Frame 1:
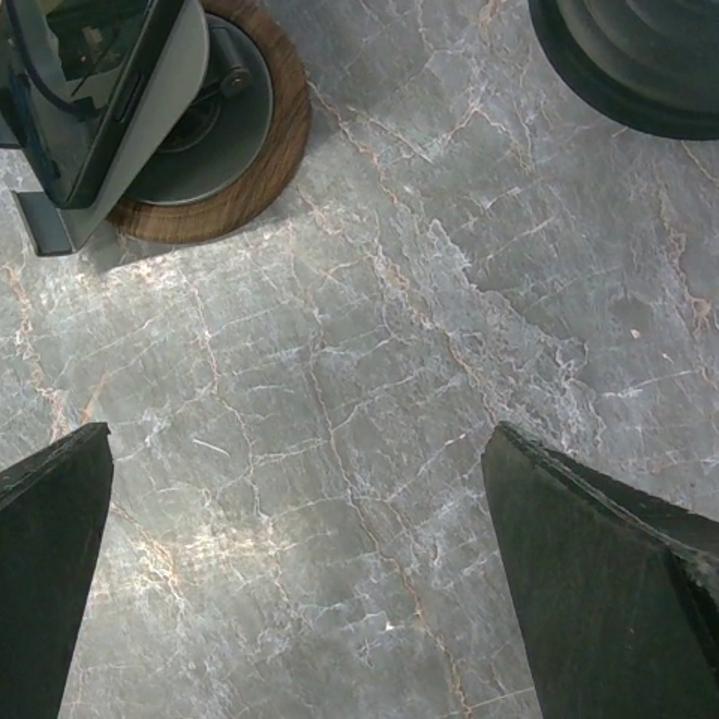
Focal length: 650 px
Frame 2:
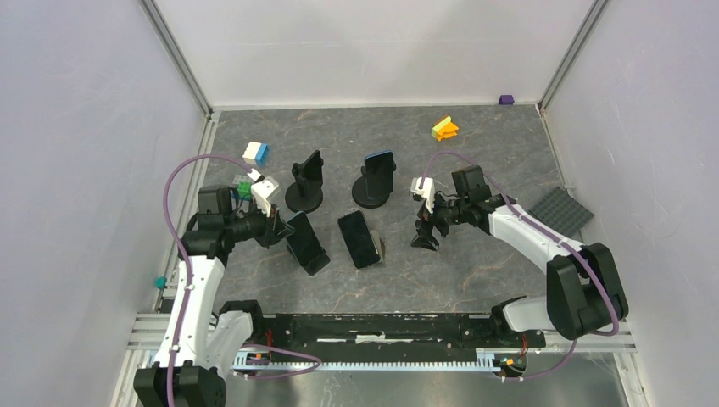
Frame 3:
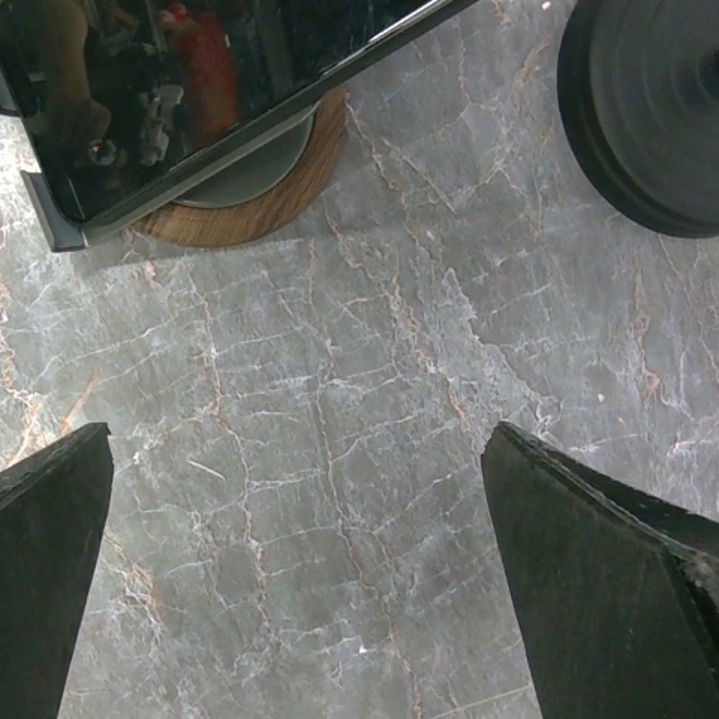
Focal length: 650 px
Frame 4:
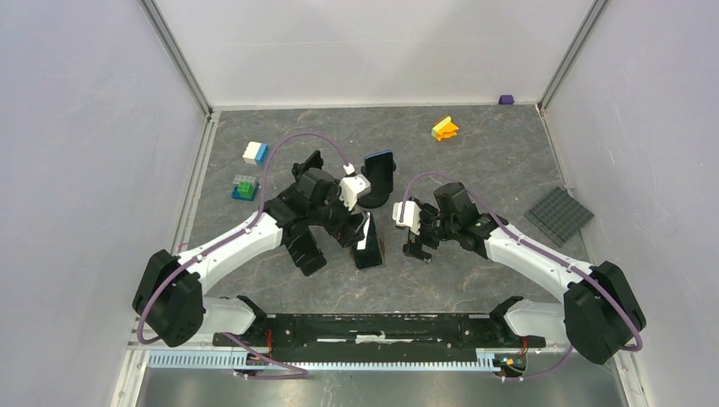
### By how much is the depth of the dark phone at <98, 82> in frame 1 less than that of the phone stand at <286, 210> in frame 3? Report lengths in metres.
0.035 m

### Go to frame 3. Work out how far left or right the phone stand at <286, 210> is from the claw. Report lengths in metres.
0.004 m left

